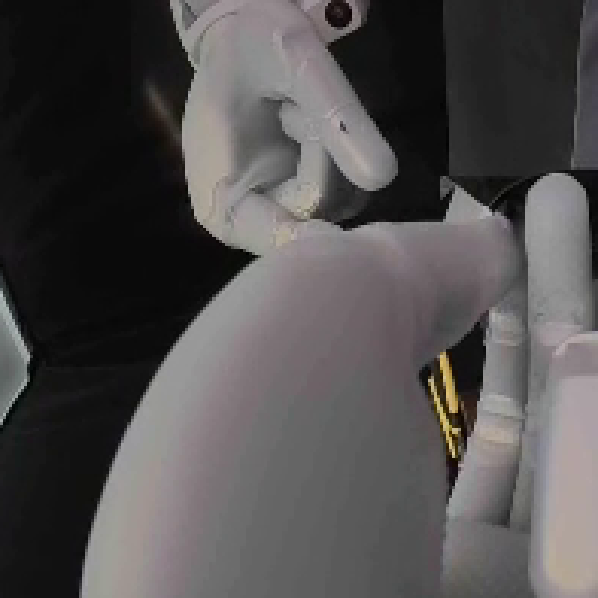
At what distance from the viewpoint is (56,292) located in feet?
4.756

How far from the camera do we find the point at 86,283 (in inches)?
55.86

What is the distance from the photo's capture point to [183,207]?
124.2 centimetres

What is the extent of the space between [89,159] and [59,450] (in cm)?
72.1

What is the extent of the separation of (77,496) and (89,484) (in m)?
0.047

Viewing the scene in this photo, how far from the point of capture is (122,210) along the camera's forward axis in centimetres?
129.5

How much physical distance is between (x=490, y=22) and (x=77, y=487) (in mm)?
1316

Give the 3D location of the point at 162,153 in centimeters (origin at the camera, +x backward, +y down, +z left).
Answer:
(-120.5, -34.1, 41.6)

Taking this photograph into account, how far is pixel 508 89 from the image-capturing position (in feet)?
1.214

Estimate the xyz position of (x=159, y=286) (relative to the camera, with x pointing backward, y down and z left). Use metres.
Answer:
(-1.397, -0.036, 0.475)

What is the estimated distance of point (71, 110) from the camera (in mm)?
1176

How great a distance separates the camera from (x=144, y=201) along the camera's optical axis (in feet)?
4.179

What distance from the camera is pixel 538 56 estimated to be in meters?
0.294

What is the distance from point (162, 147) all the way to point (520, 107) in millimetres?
1072

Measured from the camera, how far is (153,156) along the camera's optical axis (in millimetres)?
1212

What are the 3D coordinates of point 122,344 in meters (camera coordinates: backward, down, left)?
(-1.474, 0.122, 0.646)
